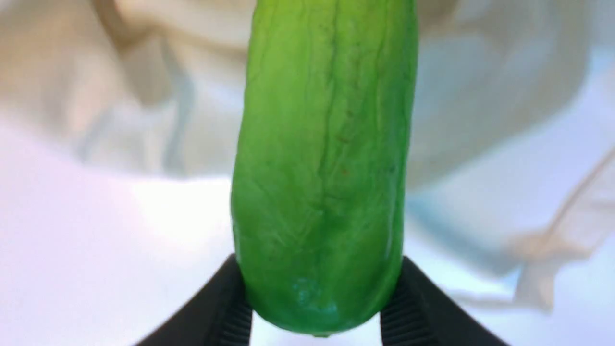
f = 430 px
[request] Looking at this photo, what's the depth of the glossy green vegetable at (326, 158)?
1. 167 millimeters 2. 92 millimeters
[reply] 2
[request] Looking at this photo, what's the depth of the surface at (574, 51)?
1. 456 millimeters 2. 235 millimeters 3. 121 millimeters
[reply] 2
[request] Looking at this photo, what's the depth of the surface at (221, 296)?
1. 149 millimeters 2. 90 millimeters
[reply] 2
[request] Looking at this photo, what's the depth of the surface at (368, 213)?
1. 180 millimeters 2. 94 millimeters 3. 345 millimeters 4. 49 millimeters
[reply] 2
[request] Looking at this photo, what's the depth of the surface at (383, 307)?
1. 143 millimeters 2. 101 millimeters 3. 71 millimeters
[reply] 2
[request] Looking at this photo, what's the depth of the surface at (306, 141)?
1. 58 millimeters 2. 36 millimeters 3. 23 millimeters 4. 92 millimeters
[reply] 4
